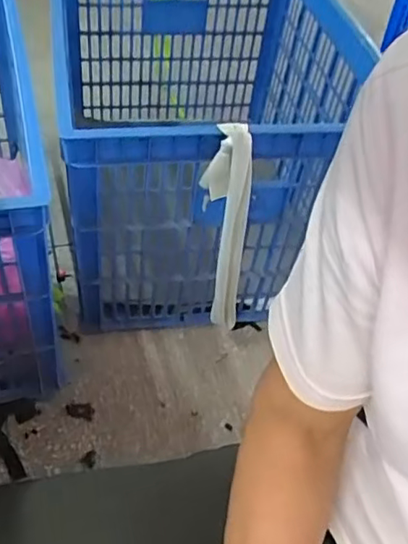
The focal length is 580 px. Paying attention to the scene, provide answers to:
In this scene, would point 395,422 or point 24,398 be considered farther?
point 24,398

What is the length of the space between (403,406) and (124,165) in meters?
0.732

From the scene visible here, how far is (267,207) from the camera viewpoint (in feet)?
3.531

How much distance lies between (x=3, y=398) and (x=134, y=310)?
1.076 feet

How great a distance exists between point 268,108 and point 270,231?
0.713 metres

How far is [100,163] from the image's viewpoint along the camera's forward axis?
92.3cm

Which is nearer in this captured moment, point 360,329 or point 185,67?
point 360,329

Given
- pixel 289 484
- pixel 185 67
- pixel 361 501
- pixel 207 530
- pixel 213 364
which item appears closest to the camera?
pixel 289 484

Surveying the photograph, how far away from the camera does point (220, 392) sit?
3.831 ft

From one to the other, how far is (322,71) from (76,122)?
30.77 inches

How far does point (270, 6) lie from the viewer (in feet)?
5.207

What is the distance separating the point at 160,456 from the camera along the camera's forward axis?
106.3cm

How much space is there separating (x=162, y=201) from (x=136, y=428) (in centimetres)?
43.5

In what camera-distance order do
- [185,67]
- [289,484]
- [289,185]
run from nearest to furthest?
[289,484] → [289,185] → [185,67]

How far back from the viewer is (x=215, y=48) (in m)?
1.679

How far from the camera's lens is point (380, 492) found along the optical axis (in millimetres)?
395

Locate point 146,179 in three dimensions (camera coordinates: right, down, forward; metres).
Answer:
(-0.098, -0.154, 0.975)

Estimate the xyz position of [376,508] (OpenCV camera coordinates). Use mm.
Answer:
(117, 161, 395)

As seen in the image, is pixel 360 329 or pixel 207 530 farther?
pixel 207 530

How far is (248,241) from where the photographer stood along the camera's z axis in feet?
3.710

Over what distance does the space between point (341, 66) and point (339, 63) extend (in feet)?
0.039

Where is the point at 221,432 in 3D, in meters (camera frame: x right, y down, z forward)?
(0.033, 0.313, 1.107)

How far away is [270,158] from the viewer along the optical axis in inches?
38.68
